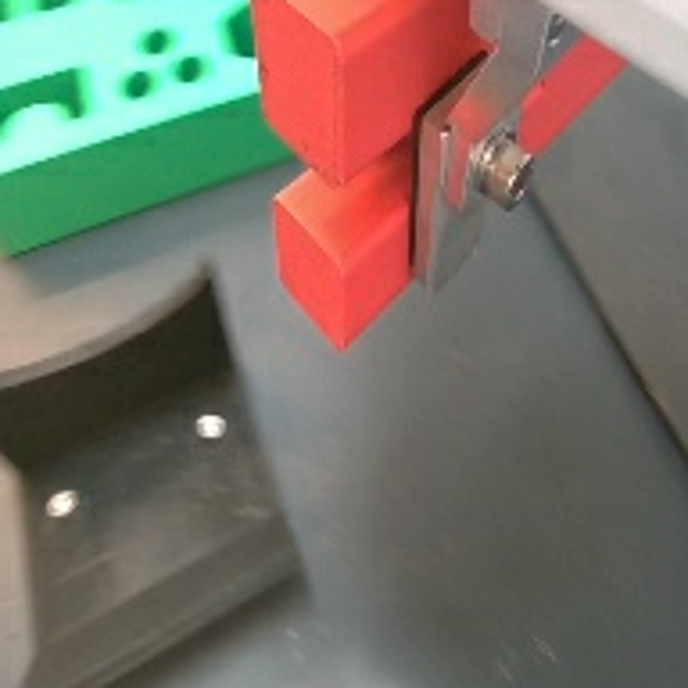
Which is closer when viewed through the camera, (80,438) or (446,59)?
(446,59)

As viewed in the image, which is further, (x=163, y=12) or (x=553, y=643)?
(x=163, y=12)

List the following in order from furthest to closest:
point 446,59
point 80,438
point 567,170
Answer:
point 567,170 > point 80,438 > point 446,59

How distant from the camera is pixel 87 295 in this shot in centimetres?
34.5

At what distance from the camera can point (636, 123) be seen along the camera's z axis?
12.41 inches

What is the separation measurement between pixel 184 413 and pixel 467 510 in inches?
6.08

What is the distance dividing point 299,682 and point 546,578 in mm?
125

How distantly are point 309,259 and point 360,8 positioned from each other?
0.05 m

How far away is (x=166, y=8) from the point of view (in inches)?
14.74

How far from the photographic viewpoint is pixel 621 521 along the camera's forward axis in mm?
284

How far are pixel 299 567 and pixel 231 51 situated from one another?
26.5 cm

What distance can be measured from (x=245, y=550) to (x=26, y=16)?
30.6cm

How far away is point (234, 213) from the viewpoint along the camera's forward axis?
0.37 metres

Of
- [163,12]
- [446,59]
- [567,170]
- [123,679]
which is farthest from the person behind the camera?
[163,12]

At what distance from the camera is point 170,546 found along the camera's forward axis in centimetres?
27.8

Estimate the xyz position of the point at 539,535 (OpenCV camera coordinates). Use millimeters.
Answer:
(100, 74, 283)

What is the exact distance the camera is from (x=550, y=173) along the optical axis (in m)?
0.35

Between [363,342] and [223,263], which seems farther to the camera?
[223,263]

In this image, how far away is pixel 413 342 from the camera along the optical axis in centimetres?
32.8

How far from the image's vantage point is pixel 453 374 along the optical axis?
1.048ft

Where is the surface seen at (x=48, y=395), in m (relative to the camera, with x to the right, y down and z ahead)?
(-0.137, 0.018, 0.267)

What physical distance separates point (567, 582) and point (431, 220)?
0.20 m

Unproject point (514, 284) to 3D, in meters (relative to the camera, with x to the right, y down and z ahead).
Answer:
(0.106, -0.028, 0.343)
